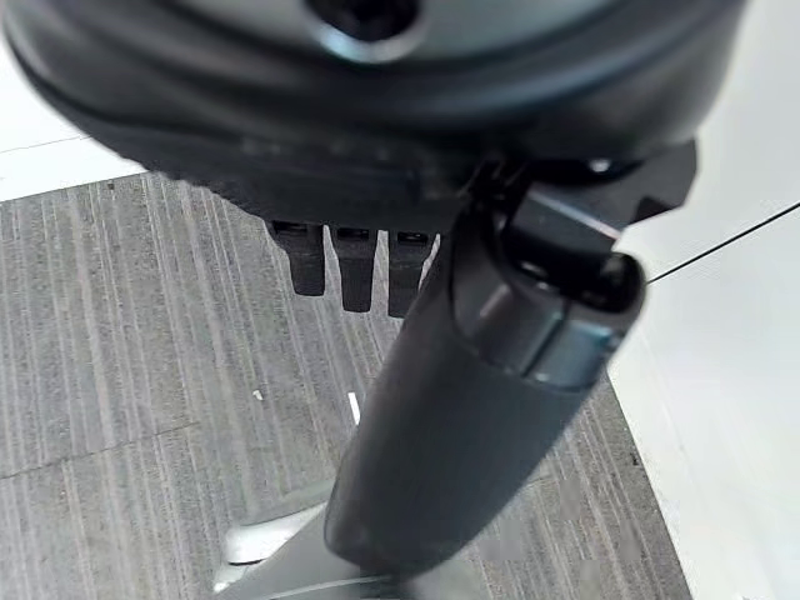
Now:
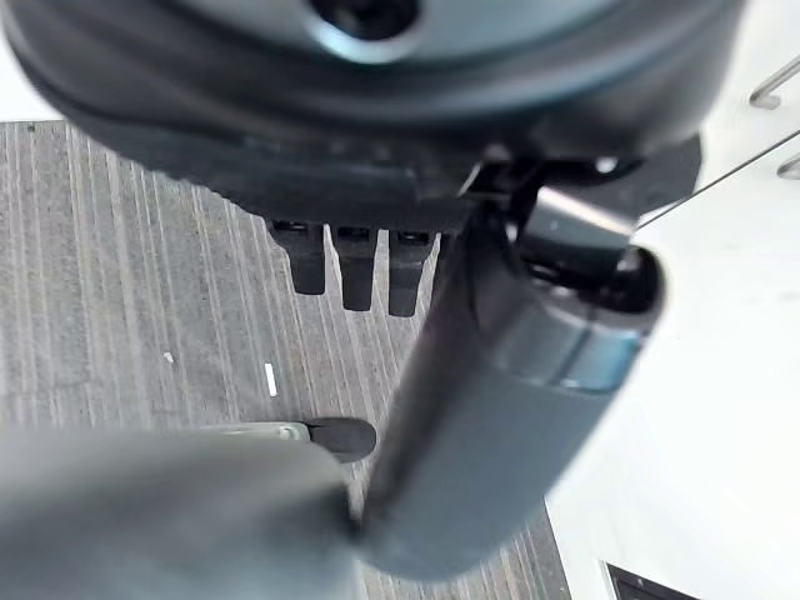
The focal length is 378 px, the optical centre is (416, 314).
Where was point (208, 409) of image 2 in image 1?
[298, 443]
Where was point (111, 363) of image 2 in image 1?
[206, 405]
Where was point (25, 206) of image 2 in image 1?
[115, 262]
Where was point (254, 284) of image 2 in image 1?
[330, 312]
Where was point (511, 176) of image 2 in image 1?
on the gripper
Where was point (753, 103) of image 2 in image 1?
out of view
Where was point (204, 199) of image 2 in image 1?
hidden
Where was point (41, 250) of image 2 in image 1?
[134, 302]
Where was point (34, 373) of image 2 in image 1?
[138, 421]
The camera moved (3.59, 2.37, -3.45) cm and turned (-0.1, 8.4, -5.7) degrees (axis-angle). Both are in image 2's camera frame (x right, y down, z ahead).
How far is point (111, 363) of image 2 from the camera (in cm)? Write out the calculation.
Match in image 1: (206, 405)
Lens distortion: small
Corrected for the turn = (206, 405) rotated by (0.1, -8.4, 5.7) degrees = (117, 387)
Disparity in y = 387 − 363 = 24 px
Pixels from centre = 387 − 314 = 73 px
Depth = (focal length × move down − pixels from centre × move ahead) / disparity = (378 × 2.37 − 73 × (-3.45)) / 24 = (895.86 − (-251.85)) / 24 = 1147.71 / 24 = 47.8 cm
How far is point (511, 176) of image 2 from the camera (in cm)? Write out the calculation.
Match in image 1: it moves with the camera, so can't triangulate
Estimated depth ≈ 5.6 cm
